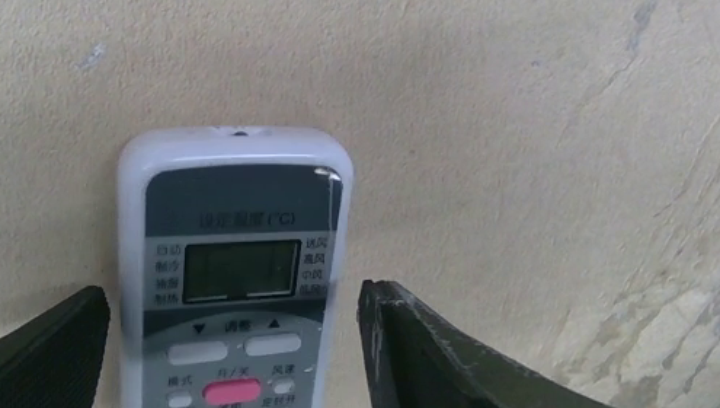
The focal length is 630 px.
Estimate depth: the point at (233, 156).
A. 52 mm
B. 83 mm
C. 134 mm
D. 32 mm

C. 134 mm

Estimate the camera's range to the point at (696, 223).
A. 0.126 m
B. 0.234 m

B. 0.234 m

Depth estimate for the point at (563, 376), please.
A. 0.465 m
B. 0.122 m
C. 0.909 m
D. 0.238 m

D. 0.238 m

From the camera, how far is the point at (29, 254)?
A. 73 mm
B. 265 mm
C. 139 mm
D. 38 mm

C. 139 mm

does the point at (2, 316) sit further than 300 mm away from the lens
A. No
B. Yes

A. No

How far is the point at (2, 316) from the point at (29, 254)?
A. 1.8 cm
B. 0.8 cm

A. 1.8 cm

